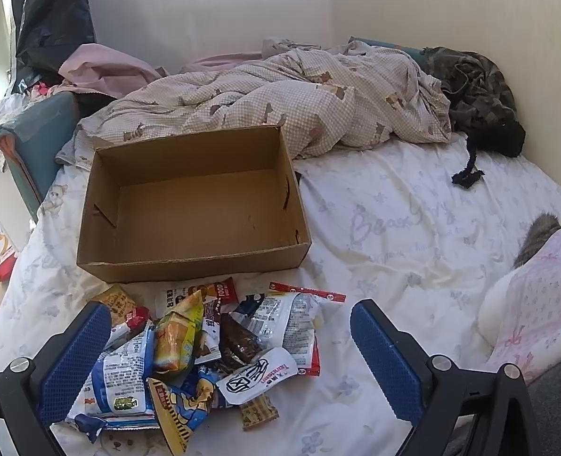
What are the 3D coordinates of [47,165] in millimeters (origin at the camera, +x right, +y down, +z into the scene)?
(-630, -172, 595)

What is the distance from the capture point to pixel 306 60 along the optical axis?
28.98 inches

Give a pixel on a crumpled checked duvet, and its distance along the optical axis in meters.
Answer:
[290, 99], 0.589 meters

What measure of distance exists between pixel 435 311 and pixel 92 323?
1.169 ft

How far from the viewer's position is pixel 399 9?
3.780 feet

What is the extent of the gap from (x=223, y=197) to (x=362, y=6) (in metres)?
1.671

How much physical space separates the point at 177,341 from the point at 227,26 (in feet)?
5.913

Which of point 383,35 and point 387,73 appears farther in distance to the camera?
point 383,35

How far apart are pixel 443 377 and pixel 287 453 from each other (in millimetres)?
222

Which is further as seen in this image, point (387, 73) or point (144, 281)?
point (387, 73)

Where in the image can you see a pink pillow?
[559, 298]

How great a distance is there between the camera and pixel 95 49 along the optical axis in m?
0.824

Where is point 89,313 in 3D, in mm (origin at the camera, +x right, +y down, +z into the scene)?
(-69, 33, 86)

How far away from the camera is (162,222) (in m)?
0.425

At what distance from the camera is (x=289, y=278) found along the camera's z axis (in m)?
0.386

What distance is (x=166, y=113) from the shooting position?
2.504ft

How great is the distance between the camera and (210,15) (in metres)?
1.368

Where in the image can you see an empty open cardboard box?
(196, 265)

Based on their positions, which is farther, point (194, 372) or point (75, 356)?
point (194, 372)

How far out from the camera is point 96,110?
87.8cm
